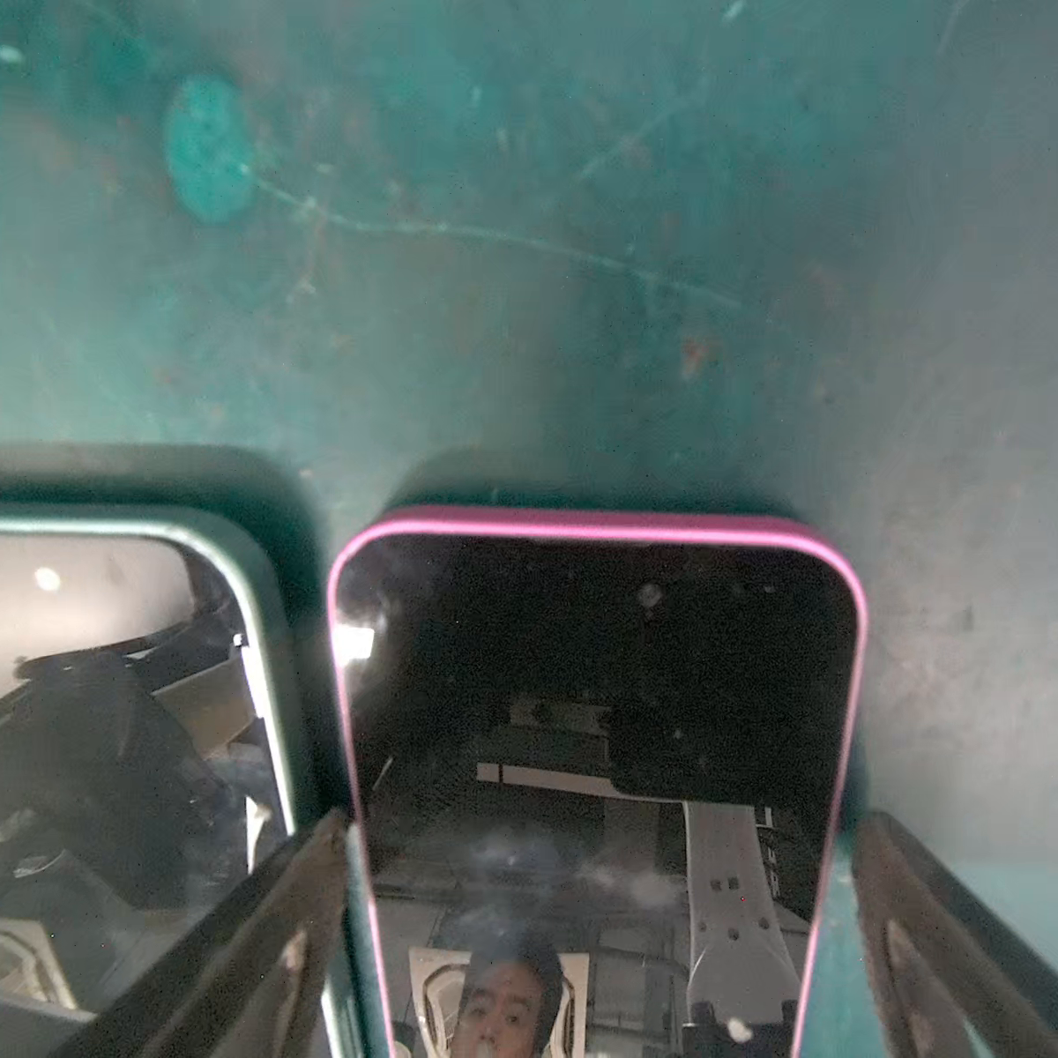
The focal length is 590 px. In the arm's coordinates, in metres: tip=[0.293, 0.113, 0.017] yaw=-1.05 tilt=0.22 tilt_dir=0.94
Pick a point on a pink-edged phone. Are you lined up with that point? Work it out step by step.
Pink-edged phone: pixel (602, 697)
Spot straight below the gripper: (593, 849)
Gap right in the picture: about 0.002 m
Gap up in the picture: about 0.028 m
Picture right, in the arm's axes = (cos(yaw), sin(yaw)) = (cos(-1.05), sin(-1.05)) = (0.498, -0.867)
Picture up, in the arm's axes = (-sin(yaw), cos(yaw)) = (0.867, 0.498)
Move = gap right * picture right + gap up * picture up = 0.002 * (0.498, -0.867) + 0.028 * (0.867, 0.498) = (0.025, 0.012) m
Target = tip + move = (0.293, 0.113) + (0.025, 0.012) = (0.318, 0.125) m
Distance to move = sqrt(0.025^2 + 0.012^2) = 0.028 m
Lined up (within 0.02 m)? 0.028 >= 0.02, so no
